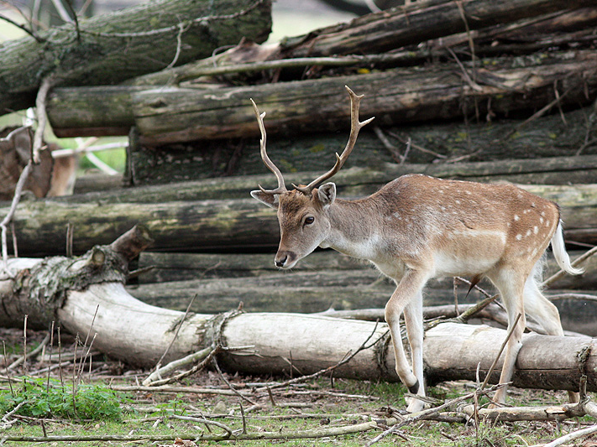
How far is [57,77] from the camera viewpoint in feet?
67.8

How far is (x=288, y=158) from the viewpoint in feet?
61.6

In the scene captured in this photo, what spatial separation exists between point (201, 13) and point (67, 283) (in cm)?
822

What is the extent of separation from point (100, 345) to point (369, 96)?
20.0 feet

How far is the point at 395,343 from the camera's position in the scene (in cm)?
991

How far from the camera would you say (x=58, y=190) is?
2860cm

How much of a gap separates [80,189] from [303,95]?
530cm

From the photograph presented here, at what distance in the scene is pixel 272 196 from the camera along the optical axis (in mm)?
10811

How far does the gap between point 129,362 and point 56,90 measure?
8.09 meters

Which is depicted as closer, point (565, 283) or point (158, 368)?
point (158, 368)

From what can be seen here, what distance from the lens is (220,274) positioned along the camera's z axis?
16948mm

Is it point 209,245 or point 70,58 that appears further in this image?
point 70,58

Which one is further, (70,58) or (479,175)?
(70,58)

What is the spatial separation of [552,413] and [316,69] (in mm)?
12119

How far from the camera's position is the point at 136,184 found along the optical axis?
19784mm

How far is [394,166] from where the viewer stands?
1690 cm

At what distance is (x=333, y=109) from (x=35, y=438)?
35.0ft

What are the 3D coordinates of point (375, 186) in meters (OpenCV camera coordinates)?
(1.05, -0.50, 16.76)

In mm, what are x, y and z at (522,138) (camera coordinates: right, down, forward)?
(3192, -1207, 17563)

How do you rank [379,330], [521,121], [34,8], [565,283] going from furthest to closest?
1. [34,8]
2. [521,121]
3. [565,283]
4. [379,330]

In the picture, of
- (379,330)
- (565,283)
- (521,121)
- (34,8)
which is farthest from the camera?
(34,8)

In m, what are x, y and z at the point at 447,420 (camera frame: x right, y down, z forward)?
(1.03, 1.36, 8.52)

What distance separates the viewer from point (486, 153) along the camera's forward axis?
698 inches
